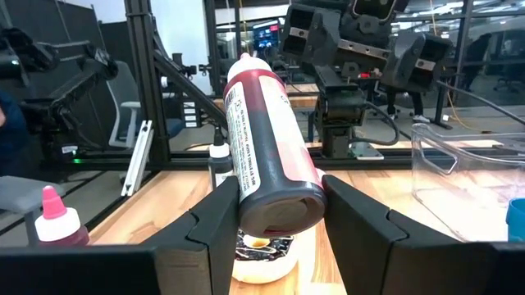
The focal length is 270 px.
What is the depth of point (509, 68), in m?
3.945
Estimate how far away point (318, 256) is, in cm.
28.8
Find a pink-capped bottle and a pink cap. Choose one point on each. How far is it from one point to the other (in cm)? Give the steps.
Pink-capped bottle: pixel (61, 229), depth ≈ 20.3 cm
Pink cap: pixel (55, 210), depth ≈ 20.4 cm
Difference across the image ≈ 1.6 cm
Depth difference = 20.4 - 20.3 = 0.1 cm
Total distance = √(difference across the image² + depth difference²) = √(1.6² + 0.1²) = 1.6 cm
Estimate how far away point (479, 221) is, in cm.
33.2
